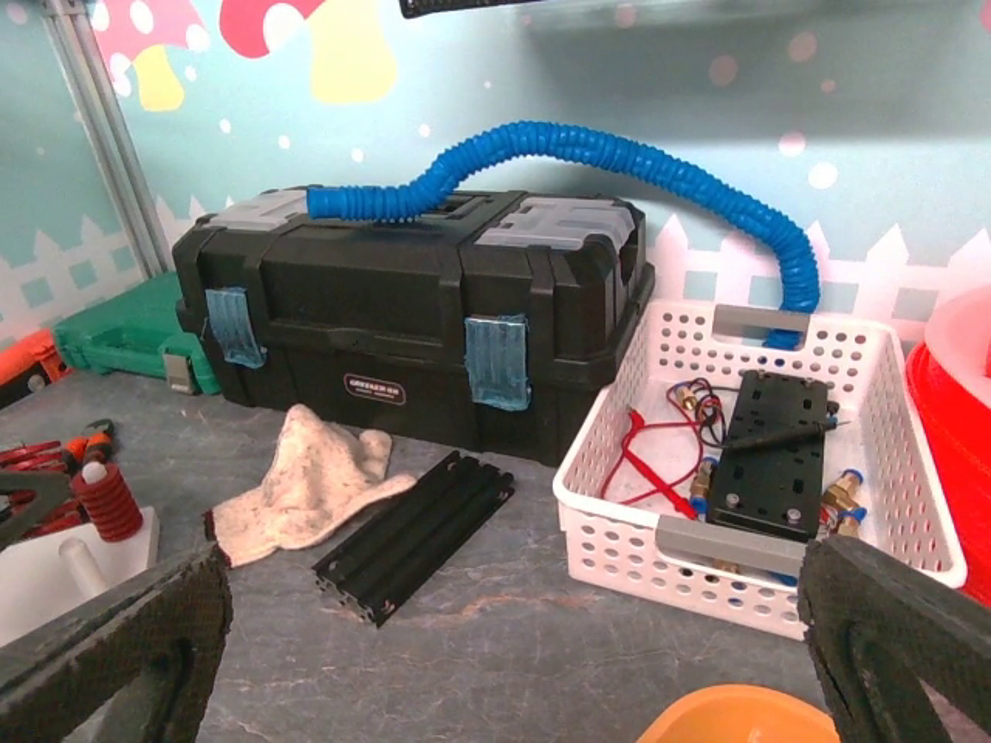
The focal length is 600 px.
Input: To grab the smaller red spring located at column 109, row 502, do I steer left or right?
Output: Going by the photo, left.
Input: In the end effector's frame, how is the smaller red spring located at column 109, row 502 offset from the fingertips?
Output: The gripper should go 27.0cm left, 19.6cm down and 25.1cm forward.
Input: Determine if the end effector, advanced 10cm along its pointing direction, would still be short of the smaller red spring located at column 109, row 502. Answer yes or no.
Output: Yes
